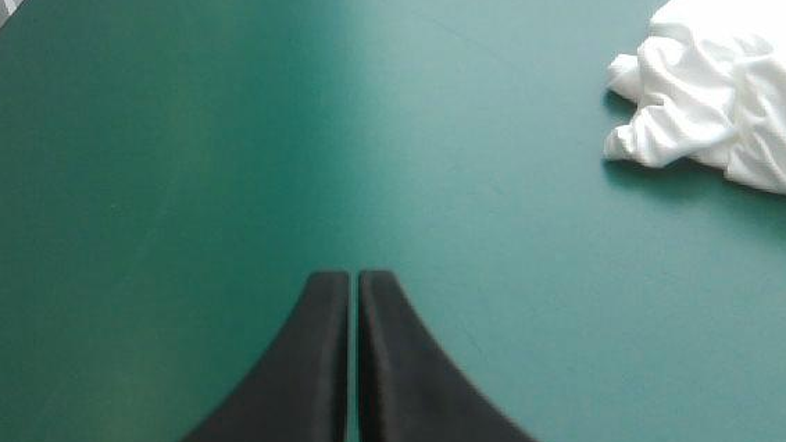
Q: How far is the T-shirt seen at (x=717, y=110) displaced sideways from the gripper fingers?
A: 202 millimetres right.
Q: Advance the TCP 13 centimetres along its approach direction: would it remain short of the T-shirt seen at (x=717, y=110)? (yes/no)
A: Yes.
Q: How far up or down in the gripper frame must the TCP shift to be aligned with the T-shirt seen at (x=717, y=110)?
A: 48 millimetres down.
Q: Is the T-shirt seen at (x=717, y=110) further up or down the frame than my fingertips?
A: Up.
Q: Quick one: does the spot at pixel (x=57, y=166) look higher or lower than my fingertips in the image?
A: Higher.
